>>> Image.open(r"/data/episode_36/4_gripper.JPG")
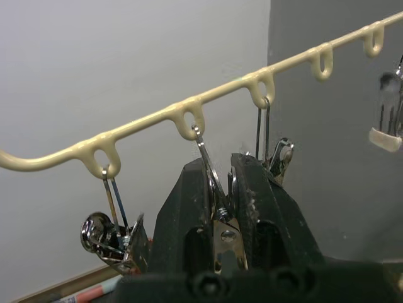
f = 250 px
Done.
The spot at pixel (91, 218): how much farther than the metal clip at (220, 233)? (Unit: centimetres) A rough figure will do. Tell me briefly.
Roughly 3 cm.

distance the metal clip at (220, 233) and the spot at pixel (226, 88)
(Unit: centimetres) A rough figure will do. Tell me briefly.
Best guess: 6 cm.

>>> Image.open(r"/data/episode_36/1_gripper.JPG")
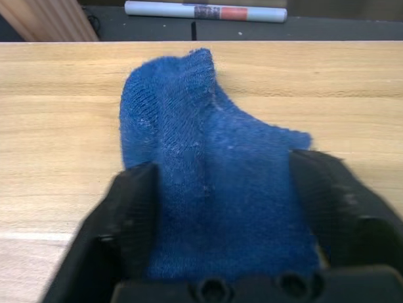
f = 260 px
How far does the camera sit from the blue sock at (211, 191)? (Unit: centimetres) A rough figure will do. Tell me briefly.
It's 10 cm away.

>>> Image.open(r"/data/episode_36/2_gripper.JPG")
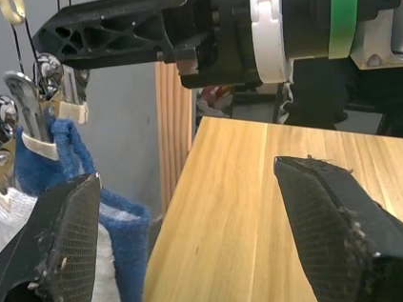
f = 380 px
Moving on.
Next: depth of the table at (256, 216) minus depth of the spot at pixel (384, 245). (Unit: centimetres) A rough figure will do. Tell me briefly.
36 cm.

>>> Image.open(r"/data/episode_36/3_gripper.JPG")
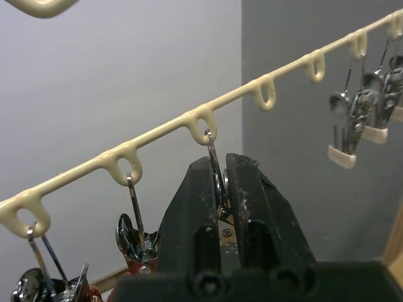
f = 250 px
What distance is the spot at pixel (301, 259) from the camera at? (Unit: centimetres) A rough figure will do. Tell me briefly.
It's 6 cm away.

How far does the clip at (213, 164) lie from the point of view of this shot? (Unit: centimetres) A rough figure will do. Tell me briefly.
About 10 cm from the camera.

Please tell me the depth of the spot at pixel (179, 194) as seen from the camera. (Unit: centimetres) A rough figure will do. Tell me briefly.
The spot at pixel (179, 194) sits about 8 cm away.

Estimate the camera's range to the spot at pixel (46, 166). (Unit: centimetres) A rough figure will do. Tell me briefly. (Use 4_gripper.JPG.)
Its depth is about 10 cm.

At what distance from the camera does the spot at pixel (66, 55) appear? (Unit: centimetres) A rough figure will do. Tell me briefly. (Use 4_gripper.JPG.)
It's roughly 65 cm from the lens.

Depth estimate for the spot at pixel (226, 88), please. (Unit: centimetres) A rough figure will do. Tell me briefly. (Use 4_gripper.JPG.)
It's 11 cm away.

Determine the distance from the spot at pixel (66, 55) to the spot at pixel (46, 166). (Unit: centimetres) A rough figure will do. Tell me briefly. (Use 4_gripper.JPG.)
I'd say 68 cm.

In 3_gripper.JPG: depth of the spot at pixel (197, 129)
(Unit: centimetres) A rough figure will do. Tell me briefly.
12 cm from the camera.

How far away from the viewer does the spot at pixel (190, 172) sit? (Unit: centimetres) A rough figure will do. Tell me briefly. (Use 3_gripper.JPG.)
About 9 cm from the camera.

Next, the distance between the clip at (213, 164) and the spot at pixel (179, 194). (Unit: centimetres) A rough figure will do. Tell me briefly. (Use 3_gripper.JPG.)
Approximately 2 cm.

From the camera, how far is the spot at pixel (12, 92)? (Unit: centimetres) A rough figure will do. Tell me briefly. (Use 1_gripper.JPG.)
Roughly 14 cm from the viewpoint.

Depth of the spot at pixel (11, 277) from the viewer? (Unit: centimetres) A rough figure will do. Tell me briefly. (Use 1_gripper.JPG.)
Its depth is about 11 cm.

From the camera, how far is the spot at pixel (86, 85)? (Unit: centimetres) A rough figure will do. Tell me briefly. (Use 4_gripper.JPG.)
The depth is 70 cm.

